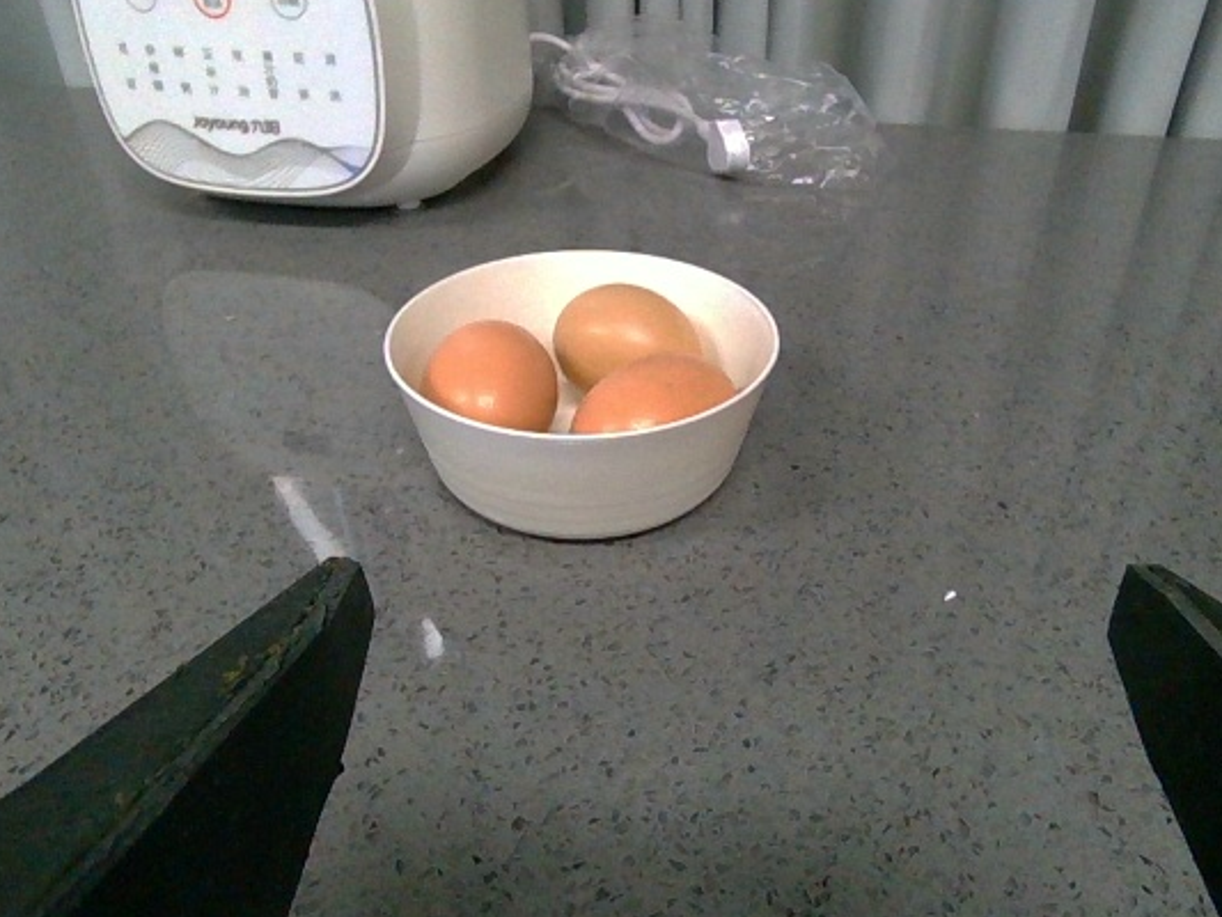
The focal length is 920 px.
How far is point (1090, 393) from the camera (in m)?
0.348
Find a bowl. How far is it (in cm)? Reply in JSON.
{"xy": [578, 443], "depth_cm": 23.3}
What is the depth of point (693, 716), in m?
0.216
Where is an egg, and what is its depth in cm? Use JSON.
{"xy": [491, 374], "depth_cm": 27.5}
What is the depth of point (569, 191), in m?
0.543
